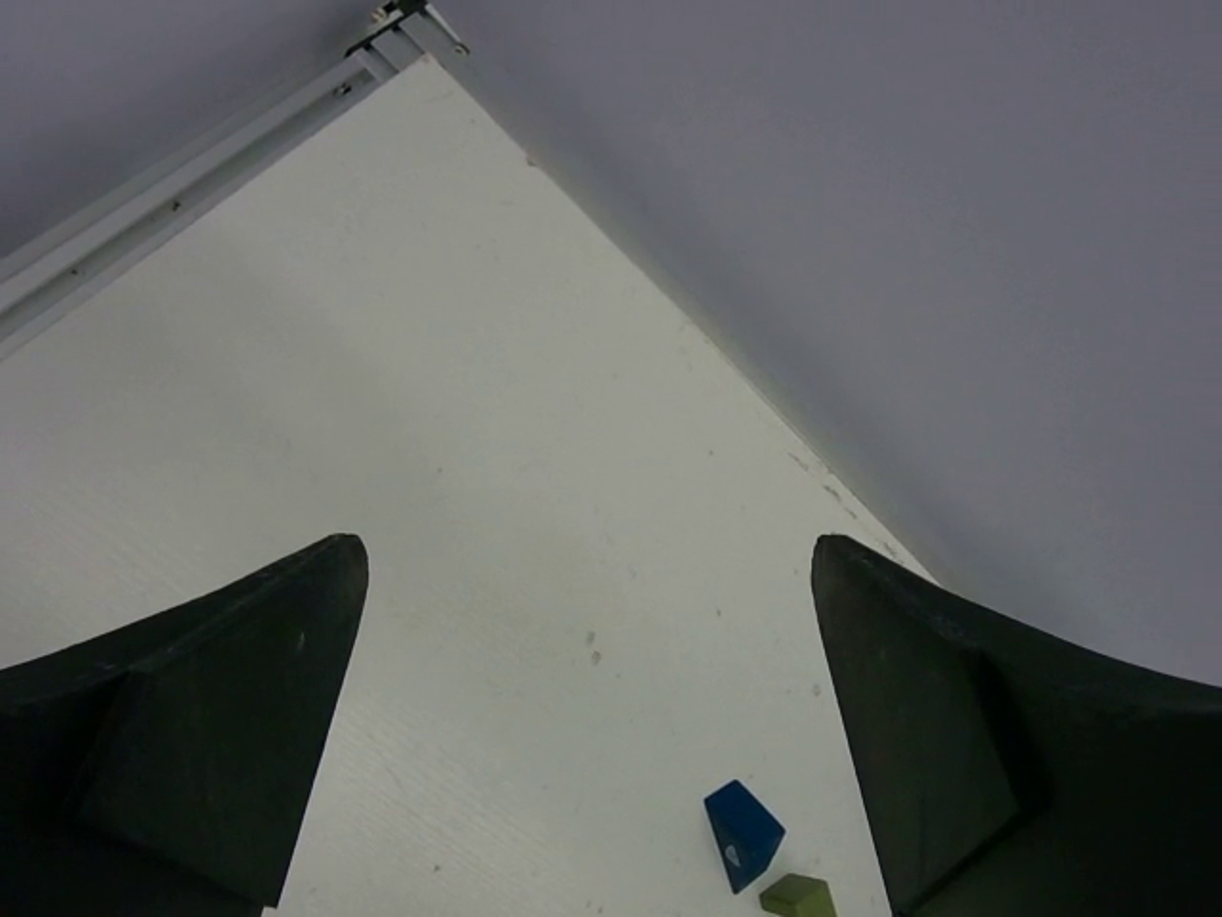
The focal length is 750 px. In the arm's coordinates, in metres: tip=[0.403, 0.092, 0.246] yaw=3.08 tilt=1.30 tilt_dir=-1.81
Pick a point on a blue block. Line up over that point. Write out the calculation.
Blue block: at (743, 833)
Going straight down, the gripper lands at: (310, 697)
Error right in the picture ≈ 0.243 m
Error up in the picture ≈ -0.063 m
Picture right, in the arm's axes = (cos(yaw), sin(yaw)) = (cos(3.08), sin(3.08)) = (-0.998, 0.062)
Picture up, in the arm's axes = (-sin(yaw), cos(yaw)) = (-0.062, -0.998)
Move = error right × picture right + error up × picture up = 0.243 × (-0.998, 0.062) + (-0.063) × (-0.062, -0.998) = (-0.239, 0.078) m
New position = tip + move = (0.403, 0.092) + (-0.239, 0.078) = (0.164, 0.170) m
Distance to move = √((-0.239)² + 0.078²) = 0.251 m
Lined up already (within 0.02 m)? 0.251 ≥ 0.02, so no
